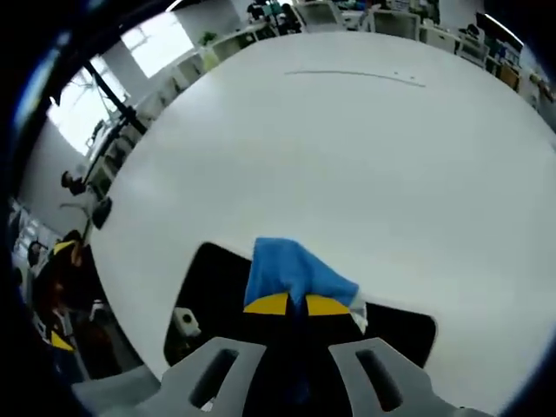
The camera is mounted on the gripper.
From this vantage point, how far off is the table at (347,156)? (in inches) 7.1 in
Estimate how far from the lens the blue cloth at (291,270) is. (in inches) 4.5 in
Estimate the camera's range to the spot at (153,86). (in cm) 268.4 cm
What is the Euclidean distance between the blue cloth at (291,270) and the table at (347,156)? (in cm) 13.2 cm
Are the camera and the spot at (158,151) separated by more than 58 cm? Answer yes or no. No
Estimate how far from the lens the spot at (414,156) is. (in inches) 6.3 in
